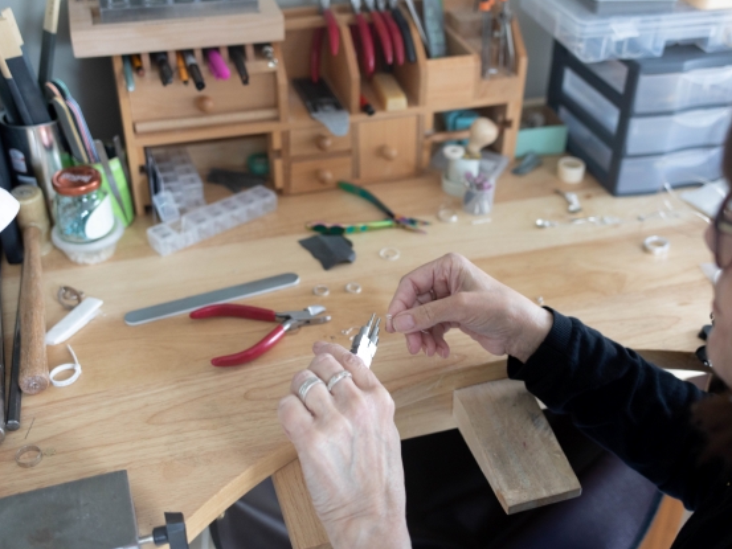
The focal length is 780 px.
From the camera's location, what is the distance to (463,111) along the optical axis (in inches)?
53.8

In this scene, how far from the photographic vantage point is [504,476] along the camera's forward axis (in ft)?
2.75

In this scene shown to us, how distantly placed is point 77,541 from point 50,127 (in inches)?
24.5

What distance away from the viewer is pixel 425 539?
1.11 metres

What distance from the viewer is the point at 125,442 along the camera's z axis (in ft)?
2.76

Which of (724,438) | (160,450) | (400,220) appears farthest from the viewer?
(400,220)

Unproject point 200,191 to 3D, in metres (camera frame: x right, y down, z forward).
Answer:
(-0.26, -0.13, 1.25)

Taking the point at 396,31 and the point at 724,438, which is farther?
the point at 396,31

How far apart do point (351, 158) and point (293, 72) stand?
0.20 metres

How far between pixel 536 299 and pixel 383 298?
8.3 inches

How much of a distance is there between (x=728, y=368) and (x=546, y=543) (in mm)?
470

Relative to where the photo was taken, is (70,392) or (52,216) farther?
(52,216)

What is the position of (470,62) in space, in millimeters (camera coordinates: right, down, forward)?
(168, -340, 1249)

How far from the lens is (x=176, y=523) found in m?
0.72

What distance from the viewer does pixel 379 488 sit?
2.40 ft

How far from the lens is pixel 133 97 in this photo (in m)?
1.15

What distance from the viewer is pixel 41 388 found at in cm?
89

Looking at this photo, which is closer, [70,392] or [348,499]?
[348,499]

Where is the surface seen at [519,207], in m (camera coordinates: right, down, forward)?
(0.25, -0.11, 1.28)

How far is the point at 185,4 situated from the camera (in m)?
1.14

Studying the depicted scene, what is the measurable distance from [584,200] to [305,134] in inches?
18.8

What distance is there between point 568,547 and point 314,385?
18.8 inches

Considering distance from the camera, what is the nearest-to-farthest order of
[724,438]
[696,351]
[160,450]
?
[724,438] < [160,450] < [696,351]
